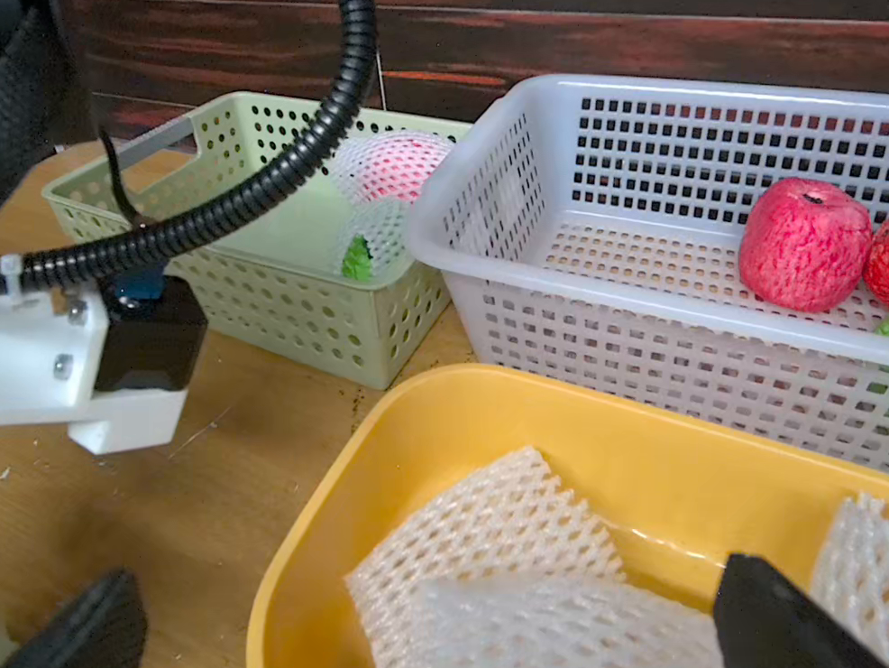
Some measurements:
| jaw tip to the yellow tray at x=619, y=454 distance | 8.3 in. |
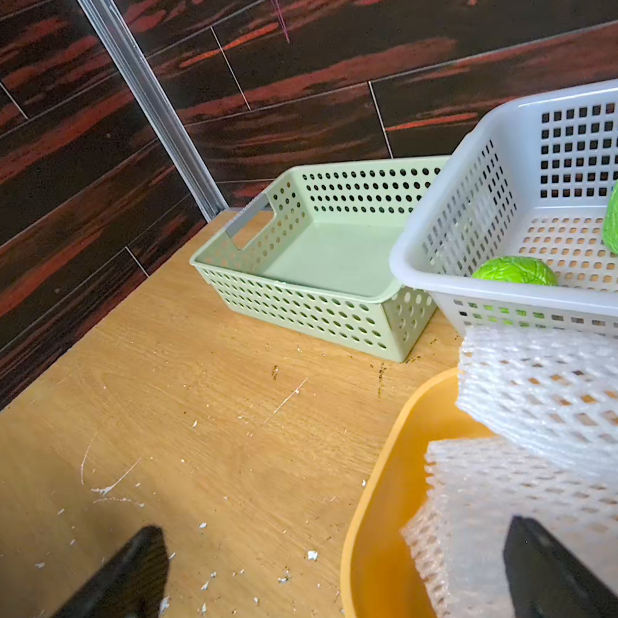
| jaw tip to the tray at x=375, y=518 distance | 5.4 in. |
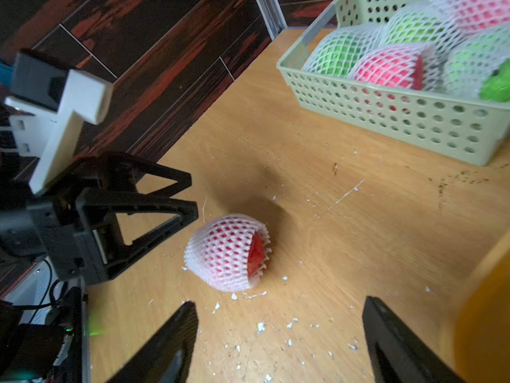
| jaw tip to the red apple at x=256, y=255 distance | 5.6 in. |
